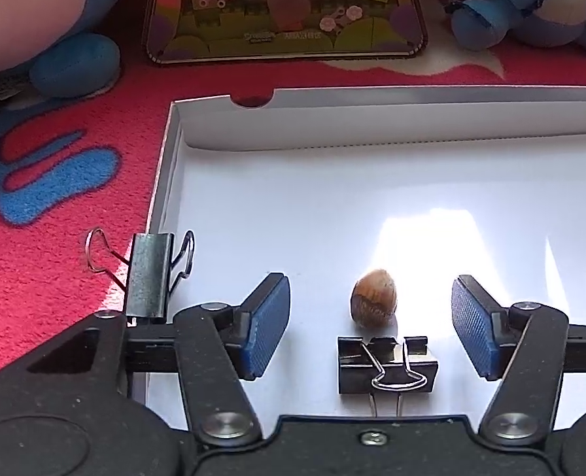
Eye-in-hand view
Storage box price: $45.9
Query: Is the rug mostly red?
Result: Yes, mostly red.
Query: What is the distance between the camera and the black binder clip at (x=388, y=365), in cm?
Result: 15.8
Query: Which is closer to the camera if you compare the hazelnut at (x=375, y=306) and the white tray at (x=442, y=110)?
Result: hazelnut
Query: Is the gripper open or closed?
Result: It's open.
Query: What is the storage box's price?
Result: $45.9
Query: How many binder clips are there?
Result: There are two binder clips.
